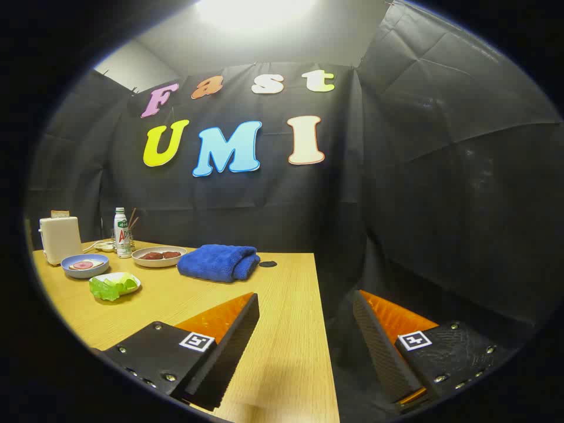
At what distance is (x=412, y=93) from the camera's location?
1.027 feet

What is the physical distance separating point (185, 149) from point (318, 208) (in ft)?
1.93

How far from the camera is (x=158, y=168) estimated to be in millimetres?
666

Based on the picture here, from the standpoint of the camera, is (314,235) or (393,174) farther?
(314,235)

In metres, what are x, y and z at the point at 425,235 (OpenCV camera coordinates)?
(0.355, 0.068, 0.369)

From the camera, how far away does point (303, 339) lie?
17.2 cm

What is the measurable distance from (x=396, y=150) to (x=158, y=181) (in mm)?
891

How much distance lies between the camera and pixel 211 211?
64.7 cm

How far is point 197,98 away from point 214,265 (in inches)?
31.65

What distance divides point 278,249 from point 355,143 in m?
0.49

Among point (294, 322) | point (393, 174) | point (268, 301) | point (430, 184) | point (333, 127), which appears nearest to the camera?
point (294, 322)

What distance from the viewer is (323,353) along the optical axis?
5.46 inches

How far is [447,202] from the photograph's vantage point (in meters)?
0.30

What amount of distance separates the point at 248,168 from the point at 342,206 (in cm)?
35.1

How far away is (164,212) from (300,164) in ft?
1.89

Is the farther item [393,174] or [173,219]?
[173,219]

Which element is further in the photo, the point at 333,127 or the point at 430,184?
the point at 333,127

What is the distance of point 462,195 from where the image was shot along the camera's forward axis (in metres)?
0.27

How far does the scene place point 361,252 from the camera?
59.7 centimetres

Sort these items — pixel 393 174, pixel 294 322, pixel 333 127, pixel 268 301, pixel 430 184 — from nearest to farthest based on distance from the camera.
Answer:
pixel 294 322 → pixel 268 301 → pixel 430 184 → pixel 393 174 → pixel 333 127

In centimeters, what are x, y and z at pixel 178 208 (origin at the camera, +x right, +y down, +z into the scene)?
(-40.5, -1.3, 66.0)

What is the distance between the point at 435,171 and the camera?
1.109 feet

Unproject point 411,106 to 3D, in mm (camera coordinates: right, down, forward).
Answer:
(346, -345, 351)
